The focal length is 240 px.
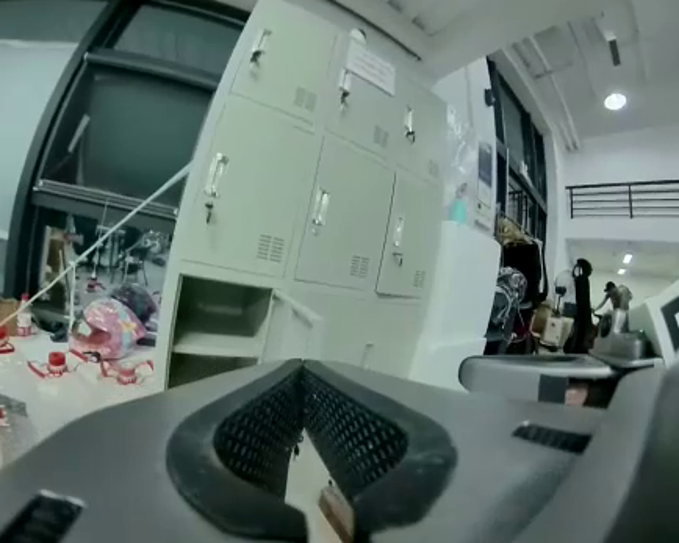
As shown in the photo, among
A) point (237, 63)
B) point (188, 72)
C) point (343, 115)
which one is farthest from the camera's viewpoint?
point (188, 72)

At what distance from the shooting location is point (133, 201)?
0.846m

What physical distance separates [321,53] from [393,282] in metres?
0.794

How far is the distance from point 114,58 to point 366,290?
1.698m

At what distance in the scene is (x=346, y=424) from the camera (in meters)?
0.077

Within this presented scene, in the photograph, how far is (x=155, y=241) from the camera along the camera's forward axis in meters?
1.086

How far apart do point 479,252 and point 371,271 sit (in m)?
0.617

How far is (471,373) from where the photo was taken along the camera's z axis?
15.9 cm

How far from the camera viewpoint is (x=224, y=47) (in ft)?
3.306

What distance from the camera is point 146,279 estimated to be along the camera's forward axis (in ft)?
3.630

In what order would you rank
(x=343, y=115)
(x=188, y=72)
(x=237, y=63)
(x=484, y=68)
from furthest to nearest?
(x=484, y=68), (x=188, y=72), (x=343, y=115), (x=237, y=63)

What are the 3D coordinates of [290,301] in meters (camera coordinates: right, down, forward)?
(-0.106, 0.066, 0.508)

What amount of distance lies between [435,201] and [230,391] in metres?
0.985

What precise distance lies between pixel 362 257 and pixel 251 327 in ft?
1.531

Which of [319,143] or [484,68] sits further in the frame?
[484,68]

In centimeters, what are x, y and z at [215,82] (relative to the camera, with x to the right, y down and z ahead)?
(-65.0, -103.5, 93.4)

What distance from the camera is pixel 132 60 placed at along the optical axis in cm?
65.1

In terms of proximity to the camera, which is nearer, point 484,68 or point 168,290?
point 168,290

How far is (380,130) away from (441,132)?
1.238ft

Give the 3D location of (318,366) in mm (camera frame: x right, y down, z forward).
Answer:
(-9, 44, 105)

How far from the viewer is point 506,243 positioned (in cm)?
235.8

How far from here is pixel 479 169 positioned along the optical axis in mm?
1892

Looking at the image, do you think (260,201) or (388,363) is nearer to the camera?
(260,201)
